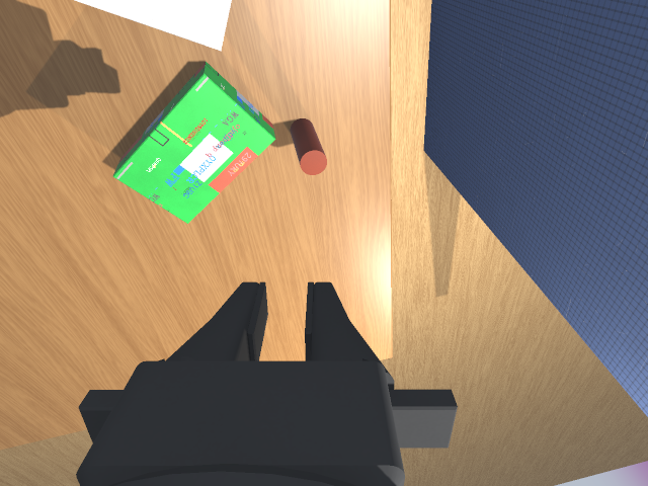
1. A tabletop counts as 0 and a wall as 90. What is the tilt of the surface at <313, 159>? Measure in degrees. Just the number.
0
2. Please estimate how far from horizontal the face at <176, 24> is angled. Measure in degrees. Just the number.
0
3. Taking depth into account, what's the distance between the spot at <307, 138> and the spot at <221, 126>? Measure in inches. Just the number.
3
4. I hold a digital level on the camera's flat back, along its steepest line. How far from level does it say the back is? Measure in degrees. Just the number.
41
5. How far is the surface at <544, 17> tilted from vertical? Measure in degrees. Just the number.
0
